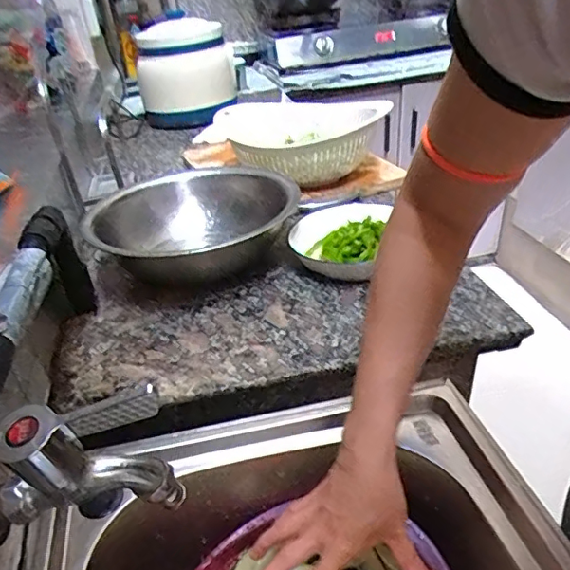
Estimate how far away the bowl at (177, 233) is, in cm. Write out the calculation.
Opposite edges: (80, 228), (298, 205)
Actual span ~ 29.5 cm
Span in pixels = sqrt((298 - 80)**2 + (228 - 205)**2) = 219 px
Focal length ~ 530 px
Distance = focal length * actual span / span in pixels = 530 * 29.5 / 219 = 71.4 cm
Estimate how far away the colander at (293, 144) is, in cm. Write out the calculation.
Opposite edges: (193, 143), (371, 140)
Actual span ~ 28.8 cm
Span in pixels = sqrt((371 - 193)**2 + (143 - 140)**2) = 178 px
Distance = focal length * actual span / span in pixels = 530 * 28.8 / 178 = 85.8 cm
